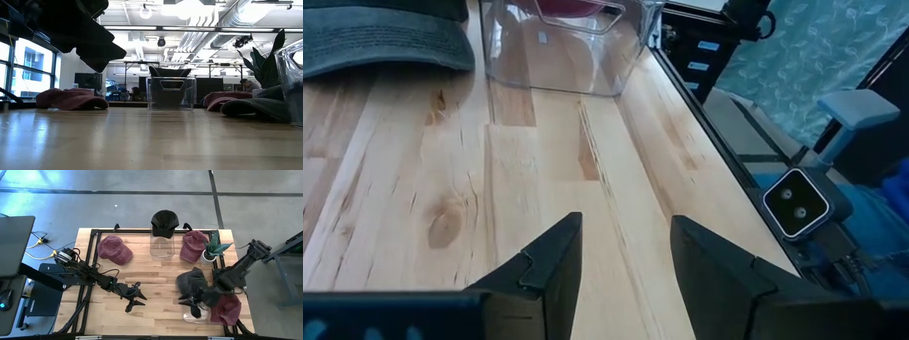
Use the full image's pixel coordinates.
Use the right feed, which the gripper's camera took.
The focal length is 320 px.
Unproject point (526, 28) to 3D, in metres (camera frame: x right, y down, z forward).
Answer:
(-0.071, -0.125, 0.281)

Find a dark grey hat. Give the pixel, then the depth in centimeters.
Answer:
[371, 35], 24.9 centimeters

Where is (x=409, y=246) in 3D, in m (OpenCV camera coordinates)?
(-0.115, 0.044, 0.183)

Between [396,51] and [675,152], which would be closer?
[396,51]

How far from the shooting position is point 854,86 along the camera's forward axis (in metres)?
1.903

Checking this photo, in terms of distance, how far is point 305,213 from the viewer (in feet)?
0.593

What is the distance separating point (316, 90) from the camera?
0.249 m

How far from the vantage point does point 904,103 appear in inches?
63.61

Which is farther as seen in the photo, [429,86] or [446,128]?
[429,86]

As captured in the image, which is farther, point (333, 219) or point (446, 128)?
point (446, 128)

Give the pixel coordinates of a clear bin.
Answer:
[563,49]

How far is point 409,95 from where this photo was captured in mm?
272

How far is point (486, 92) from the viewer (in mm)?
302

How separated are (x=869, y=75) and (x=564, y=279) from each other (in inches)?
93.41

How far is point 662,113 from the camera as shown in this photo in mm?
360

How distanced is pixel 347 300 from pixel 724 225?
0.262m

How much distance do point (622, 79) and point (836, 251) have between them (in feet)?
0.798

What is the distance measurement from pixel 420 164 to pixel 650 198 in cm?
17.4

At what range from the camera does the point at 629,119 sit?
13.15 inches
